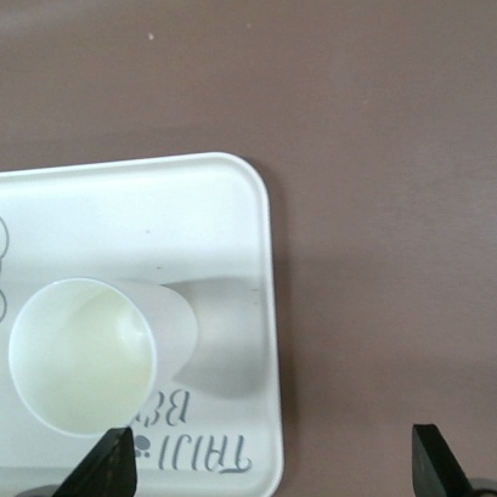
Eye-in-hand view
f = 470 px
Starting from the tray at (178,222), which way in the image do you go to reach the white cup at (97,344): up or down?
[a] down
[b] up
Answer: a
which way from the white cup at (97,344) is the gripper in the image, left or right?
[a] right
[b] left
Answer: a
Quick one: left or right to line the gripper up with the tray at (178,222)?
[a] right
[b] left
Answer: b
